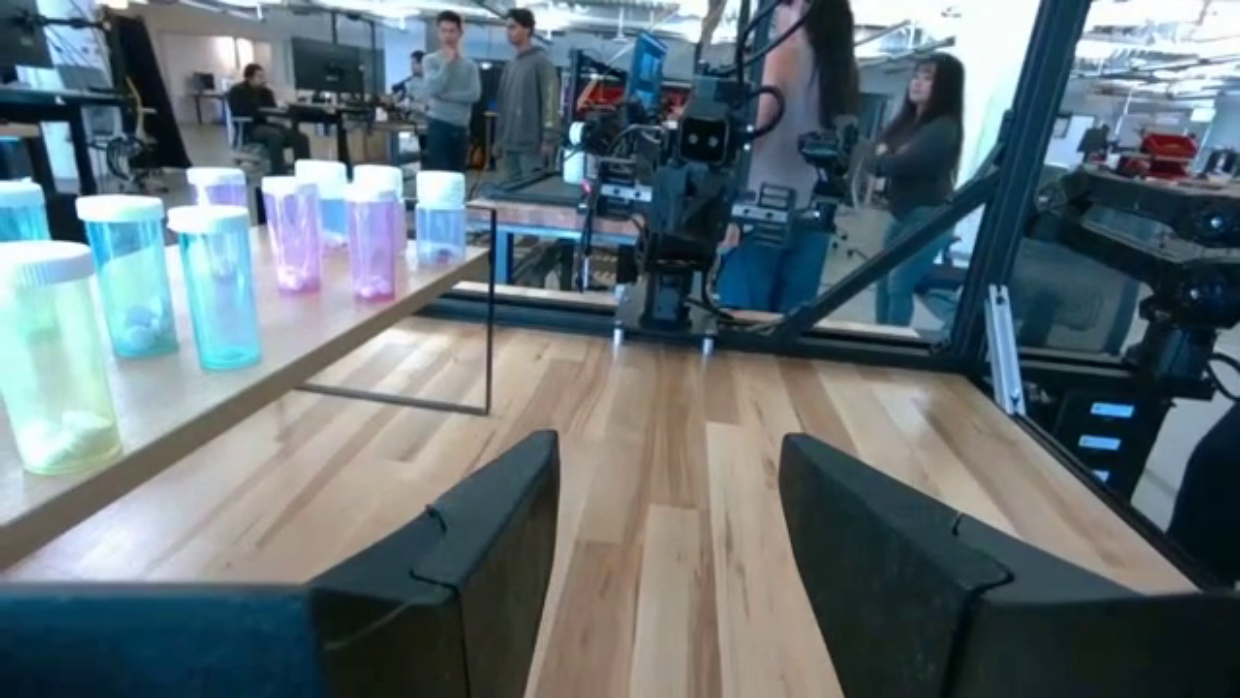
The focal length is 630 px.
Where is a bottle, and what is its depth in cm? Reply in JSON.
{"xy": [53, 377], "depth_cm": 17.1}
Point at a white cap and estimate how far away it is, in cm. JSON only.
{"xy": [113, 206], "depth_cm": 23.6}
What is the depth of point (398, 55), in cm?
422.2
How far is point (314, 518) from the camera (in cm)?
39.6
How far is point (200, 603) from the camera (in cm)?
3.4
